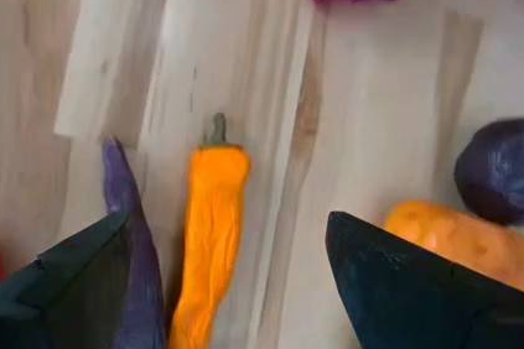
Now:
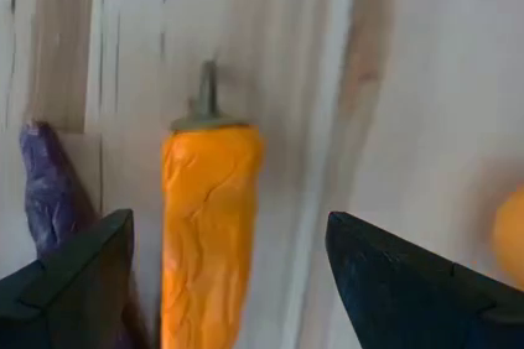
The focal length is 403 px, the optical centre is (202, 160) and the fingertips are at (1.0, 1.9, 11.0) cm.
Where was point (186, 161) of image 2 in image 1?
[206, 166]
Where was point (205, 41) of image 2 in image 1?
[217, 101]
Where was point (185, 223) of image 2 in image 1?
[205, 202]
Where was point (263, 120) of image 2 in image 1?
[248, 152]
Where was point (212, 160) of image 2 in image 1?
[222, 166]
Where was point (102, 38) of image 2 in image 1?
[155, 94]
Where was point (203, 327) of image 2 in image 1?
[213, 269]
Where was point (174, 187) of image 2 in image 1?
[198, 180]
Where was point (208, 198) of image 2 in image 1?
[219, 188]
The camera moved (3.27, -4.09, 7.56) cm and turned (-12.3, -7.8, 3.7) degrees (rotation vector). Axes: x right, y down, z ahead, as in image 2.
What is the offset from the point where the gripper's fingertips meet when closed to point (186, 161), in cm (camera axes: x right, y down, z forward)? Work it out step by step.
In image 1: (206, 166)
Lens distortion: small
With the camera's turn undone = (206, 166) rotated by (12.3, 7.8, -3.7) degrees = (260, 76)
Parallax in y = 76 - 161 = -85 px
Pixels from centre = 76 - 160 = -84 px
Depth = (focal length * move down - pixels from centre * move ahead) / parallax = (403 * (-4.09) - (-84) * 7.56) / (-85) = (-1648.27 - (-635.04)) / (-85) = -1013.23 / (-85) = 11.9 cm
Right of the camera = (x - centre x) * depth / focal length = (186 - 202) * 11.9 / 403 = -0.5 cm
Down from the camera = (y - centre y) * depth / focal length = (161 - 160) * 11.9 / 403 = 0.0 cm
From the fingertips = (right, down, depth) - fingertips = (-0.5, 0.0, 11.9) - (1.0, 1.9, 11.0) = (-1.5, -1.9, 0.9) cm
Between the fingers? no
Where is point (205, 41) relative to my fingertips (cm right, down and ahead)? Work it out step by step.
In image 1: (217, 101)
Lens distortion: small
With the camera's turn undone = (217, 101) rotated by (12.3, 7.8, -3.7) degrees = (268, 4)
Parallax in x = 268 - 205 = 63 px
Pixels from centre = 268 - 202 = 66 px
Depth = (focal length * move right - pixels from centre * move ahead) / parallax = (403 * 3.27 - 66 * 7.56) / 63 = (1317.81 - 498.96) / 63 = 818.85 / 63 = 13.0 cm
Right of the camera = (x - centre x) * depth / focal length = (205 - 202) * 13.0 / 403 = 0.1 cm
Down from the camera = (y - centre y) * depth / focal length = (41 - 160) * 13.0 / 403 = -3.8 cm
From the fingertips = (right, down, depth) - fingertips = (0.1, -3.8, 13.0) - (1.0, 1.9, 11.0) = (-0.9, -5.7, 2.0) cm
Between the fingers? no
